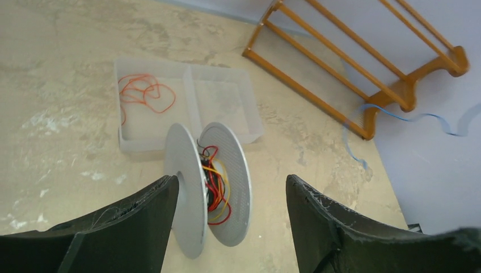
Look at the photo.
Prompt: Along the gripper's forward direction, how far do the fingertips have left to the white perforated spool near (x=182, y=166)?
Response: The approach depth from the fingertips to the white perforated spool near (x=182, y=166) is about 0.122m.

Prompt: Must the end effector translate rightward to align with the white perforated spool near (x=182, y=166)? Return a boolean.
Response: False

